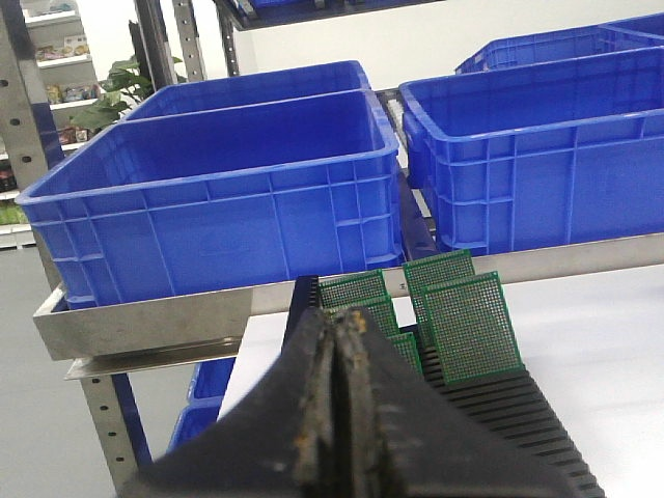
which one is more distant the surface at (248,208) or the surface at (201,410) the surface at (201,410)
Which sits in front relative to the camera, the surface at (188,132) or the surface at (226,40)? the surface at (188,132)
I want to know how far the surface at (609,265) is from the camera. 23.3in
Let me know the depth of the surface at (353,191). 21.7in
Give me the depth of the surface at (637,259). 23.2in
